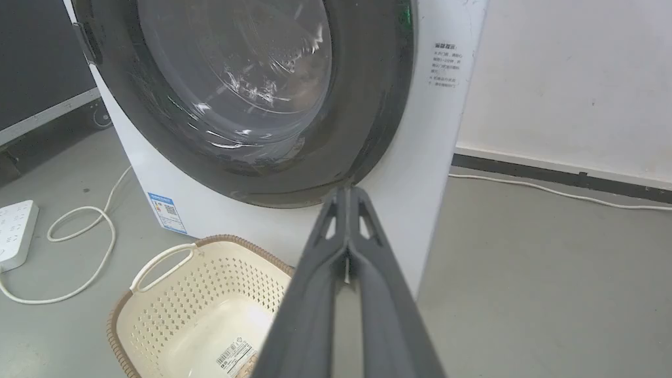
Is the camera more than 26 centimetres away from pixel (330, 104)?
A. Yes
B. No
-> A. Yes
